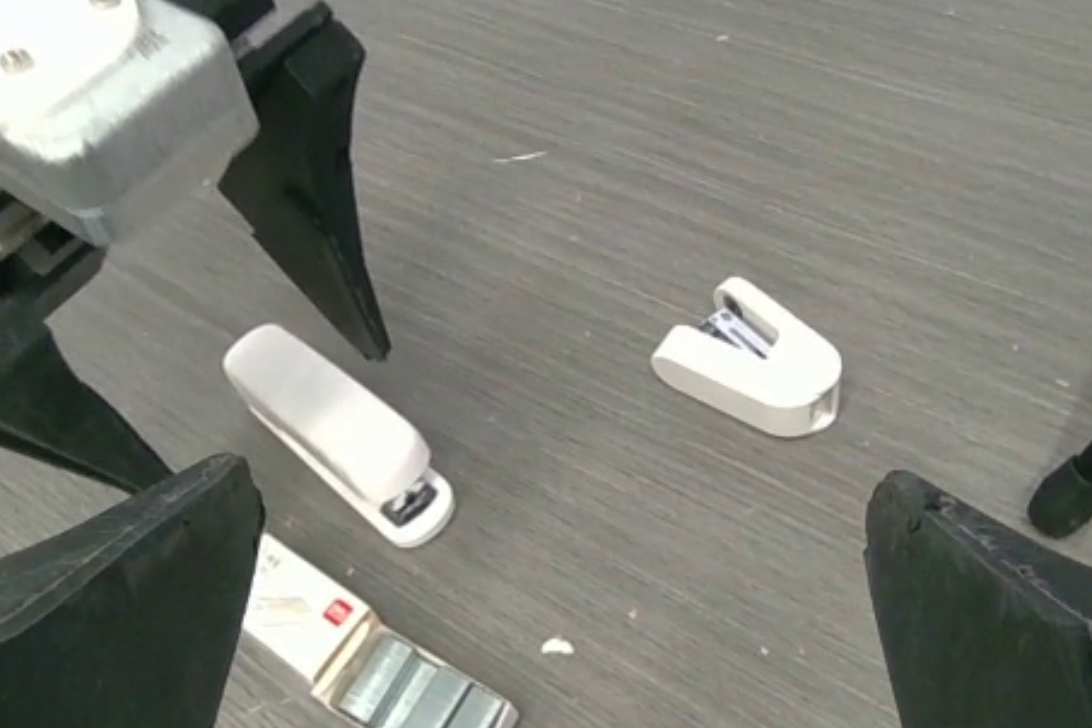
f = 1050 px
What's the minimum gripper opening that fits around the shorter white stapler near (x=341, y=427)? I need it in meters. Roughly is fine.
approx. 0.03 m
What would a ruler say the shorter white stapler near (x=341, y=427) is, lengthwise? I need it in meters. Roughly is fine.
approx. 0.10 m
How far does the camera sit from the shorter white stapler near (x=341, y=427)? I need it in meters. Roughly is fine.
approx. 0.36 m
